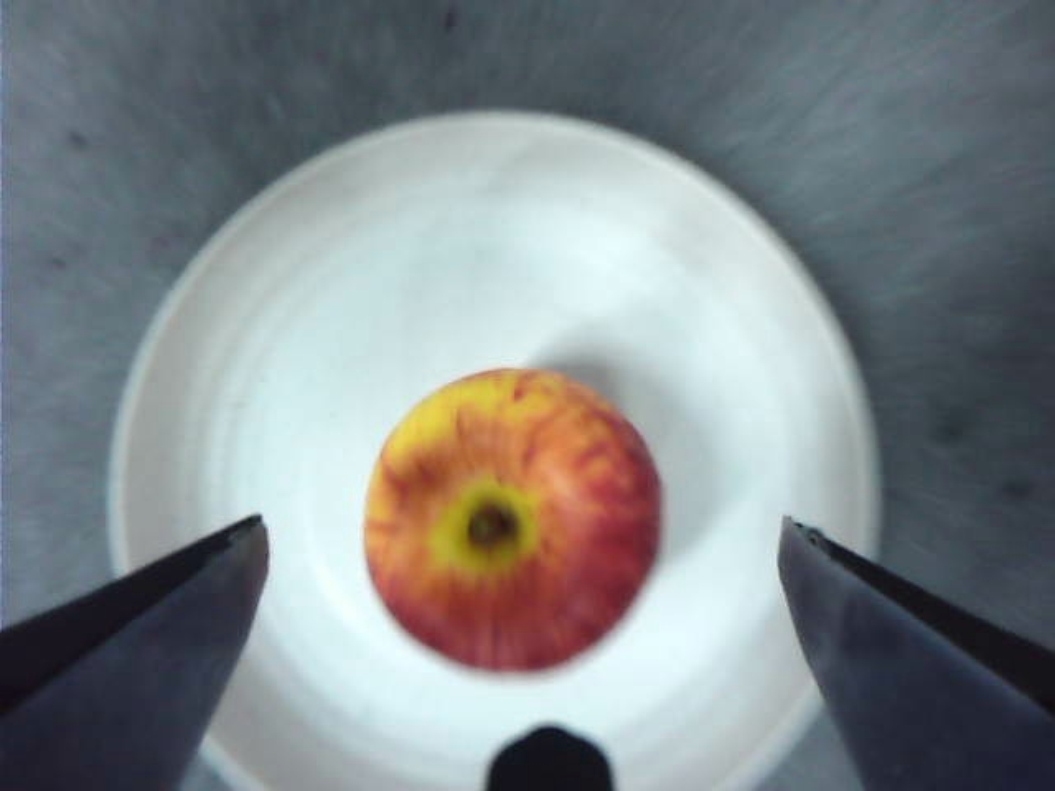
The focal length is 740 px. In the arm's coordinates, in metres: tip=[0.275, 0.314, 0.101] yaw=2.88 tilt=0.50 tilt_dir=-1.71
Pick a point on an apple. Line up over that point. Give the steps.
Apple: at (510, 518)
Going straight down, the gripper lands at: (544, 531)
Gap right in the picture ≈ -0.008 m
Gap up in the picture ≈ 0.002 m
Picture right, in the arm's axes = (cos(yaw), sin(yaw)) = (cos(2.88), sin(2.88)) = (-0.966, 0.259)
Picture up, in the arm's axes = (-sin(yaw), cos(yaw)) = (-0.259, -0.966)
Move = gap right * picture right + gap up * picture up = -0.008 * (-0.966, 0.259) + 0.002 * (-0.259, -0.966) = (0.007, -0.004) m
Goal = tip + move = (0.275, 0.314) + (0.007, -0.004) = (0.282, 0.310) m
Length of the move = sqrt(0.007^2 + (-0.004)^2) = 0.008 m
Lined up before moving (within 0.02 m)? 0.008 < 0.02, so yes
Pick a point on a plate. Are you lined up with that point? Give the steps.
Plate: at (497, 249)
Going straight down, the gripper lands at: (544, 531)
Gap right in the picture ≈ -0.019 m
Gap up in the picture ≈ 0.079 m
Picture right, in the arm's axes = (cos(yaw), sin(yaw)) = (cos(2.88), sin(2.88)) = (-0.966, 0.259)
Picture up, in the arm's axes = (-sin(yaw), cos(yaw)) = (-0.259, -0.966)
Move = gap right * picture right + gap up * picture up = -0.019 * (-0.966, 0.259) + 0.079 * (-0.259, -0.966) = (-0.002, -0.081) m
Goal = tip + move = (0.275, 0.314) + (-0.002, -0.081) = (0.273, 0.233) m
Length of the move = sqrt((-0.002)^2 + (-0.081)^2) = 0.081 m
Lined up (within 0.02 m)? 0.081 >= 0.02, so no
